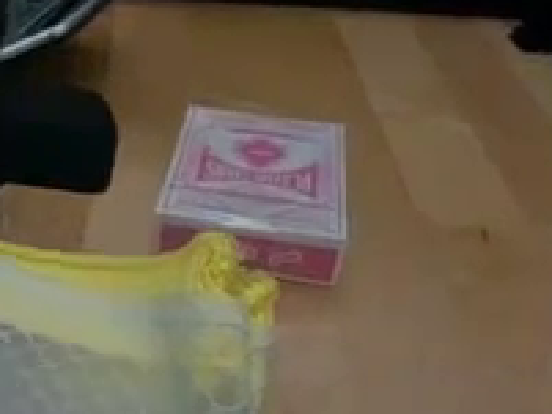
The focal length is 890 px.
Operator: whats closer to the camera the spot at pixel (479, 1) or the spot at pixel (333, 67)
Robot: spot at pixel (333, 67)
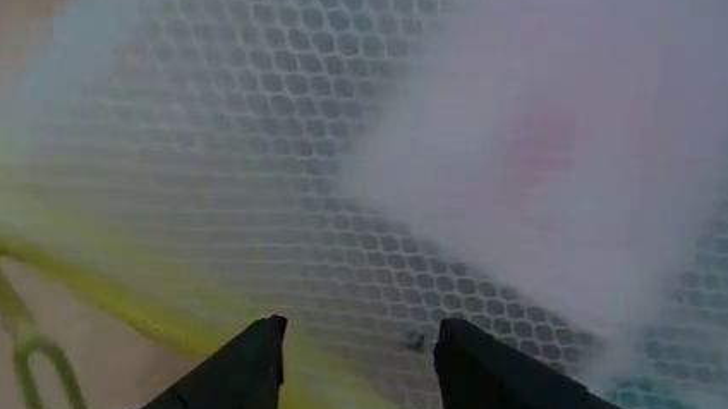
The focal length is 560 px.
Operator: whats closer to the camera the spot at pixel (473, 397) or the spot at pixel (21, 14)
Robot: spot at pixel (473, 397)
